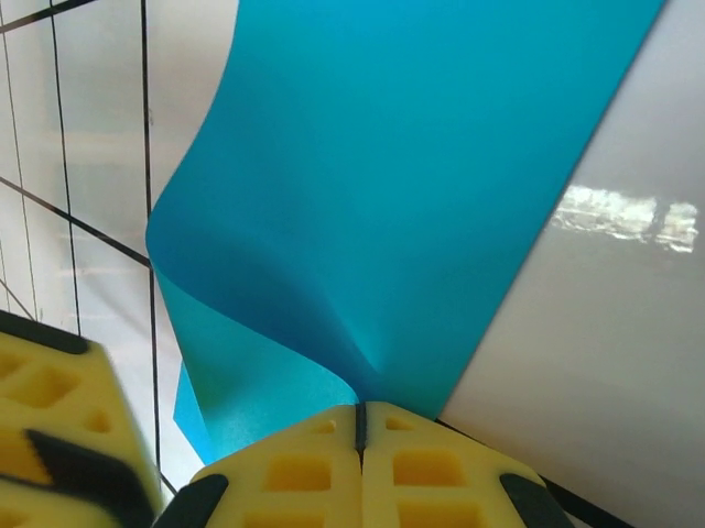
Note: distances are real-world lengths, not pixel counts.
How far would I have to move to get from the spot at pixel (140, 211) to the spot at pixel (584, 320) in a straight line? A rough figure will do. Tell me briefly. Answer: Roughly 16 cm in a straight line.
How far would I have to move to get from the spot at pixel (317, 235) to the spot at pixel (154, 36) in a straight line? A rough figure will do. Tell me briefly. Answer: Roughly 10 cm in a straight line.
How far would I have to move to get from the spot at pixel (437, 116) to the spot at pixel (649, 334) in a straight line? A rough figure will do. Tell me briefly. Answer: Roughly 5 cm in a straight line.
